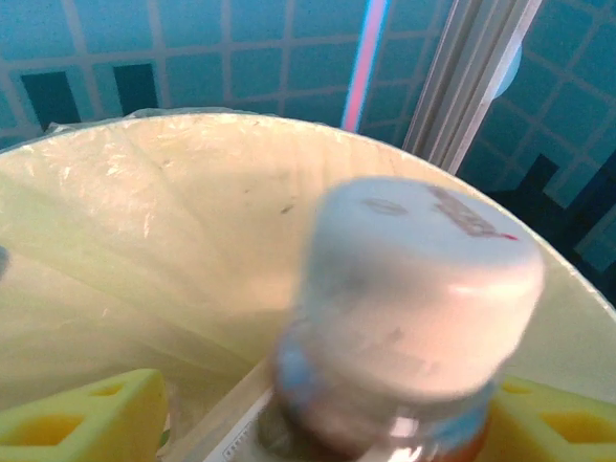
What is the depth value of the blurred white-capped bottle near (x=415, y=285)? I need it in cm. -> 6.3 cm from the camera.
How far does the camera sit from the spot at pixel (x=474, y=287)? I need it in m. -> About 0.062 m from the camera.
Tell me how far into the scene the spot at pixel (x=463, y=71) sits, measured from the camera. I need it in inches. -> 11.5 in from the camera.
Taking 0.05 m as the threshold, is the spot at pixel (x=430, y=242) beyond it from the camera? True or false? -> True
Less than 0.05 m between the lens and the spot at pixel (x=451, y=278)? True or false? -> False
